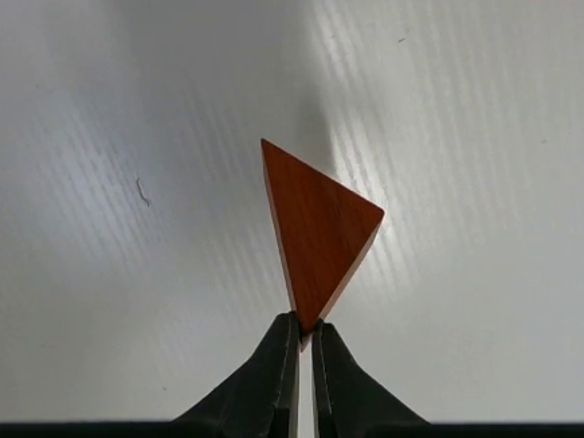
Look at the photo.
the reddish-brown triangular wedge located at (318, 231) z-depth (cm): 14.3
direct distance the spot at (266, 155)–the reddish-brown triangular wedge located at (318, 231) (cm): 2.7
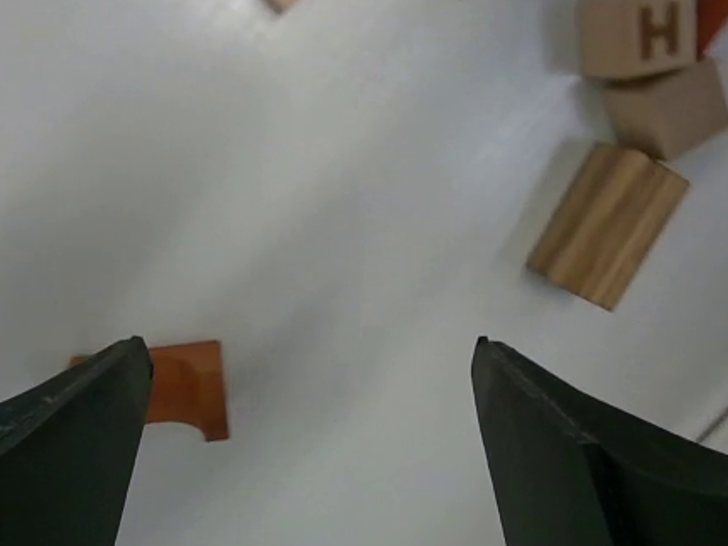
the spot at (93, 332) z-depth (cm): 25.4
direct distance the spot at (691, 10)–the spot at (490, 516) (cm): 23.6
